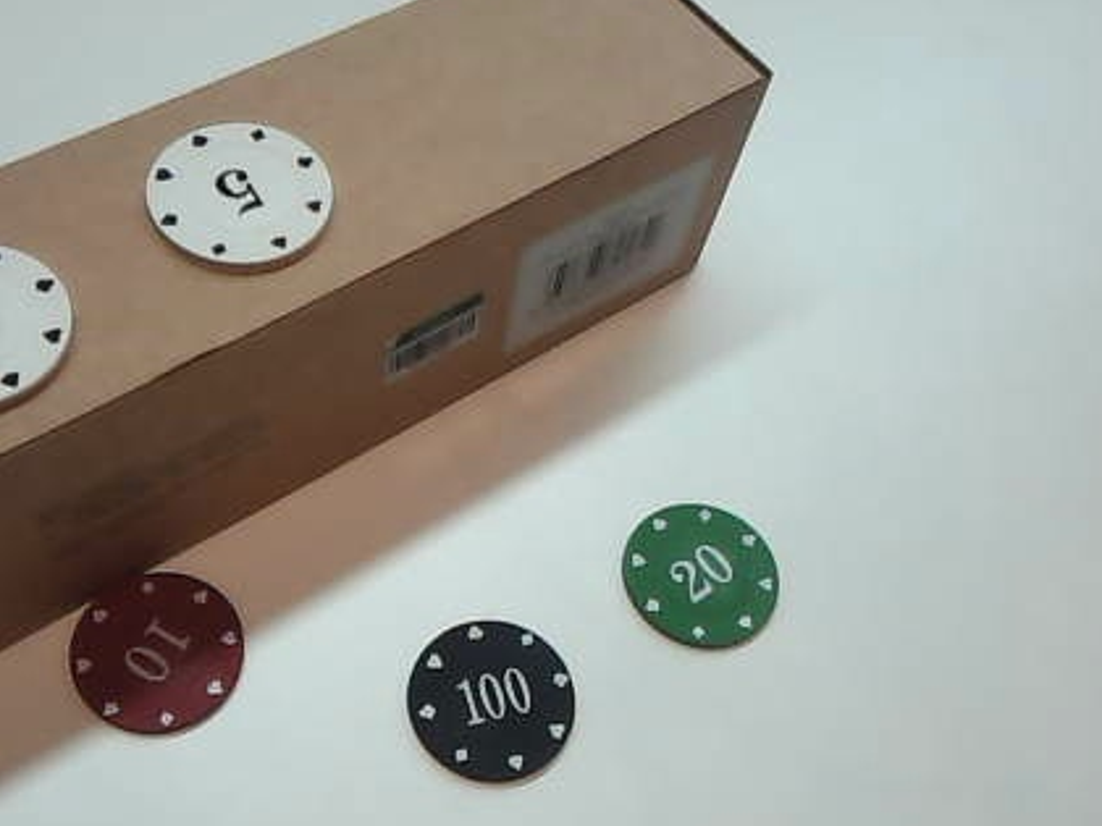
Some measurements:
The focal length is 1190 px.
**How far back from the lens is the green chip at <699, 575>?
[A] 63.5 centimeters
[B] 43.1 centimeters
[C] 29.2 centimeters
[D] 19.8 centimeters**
C

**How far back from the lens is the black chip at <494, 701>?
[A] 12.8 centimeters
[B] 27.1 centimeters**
B

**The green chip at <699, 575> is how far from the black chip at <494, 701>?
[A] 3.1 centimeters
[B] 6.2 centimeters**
B

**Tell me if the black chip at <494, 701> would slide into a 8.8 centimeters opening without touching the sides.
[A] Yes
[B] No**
A

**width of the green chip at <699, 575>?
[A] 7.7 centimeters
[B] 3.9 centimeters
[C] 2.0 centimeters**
B

